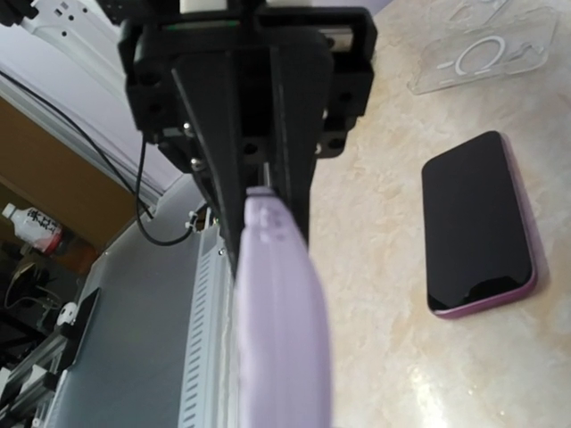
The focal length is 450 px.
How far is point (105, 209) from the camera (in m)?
1.61
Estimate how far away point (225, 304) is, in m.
0.47
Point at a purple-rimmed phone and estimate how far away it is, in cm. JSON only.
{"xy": [477, 223], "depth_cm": 28.8}
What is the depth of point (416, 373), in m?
0.27
